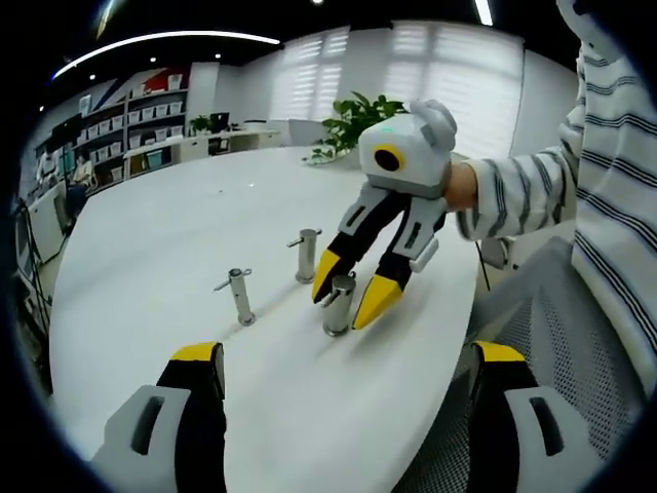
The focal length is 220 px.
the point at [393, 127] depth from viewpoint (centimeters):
14.7
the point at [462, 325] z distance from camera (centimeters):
23.5
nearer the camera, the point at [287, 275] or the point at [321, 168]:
point at [287, 275]
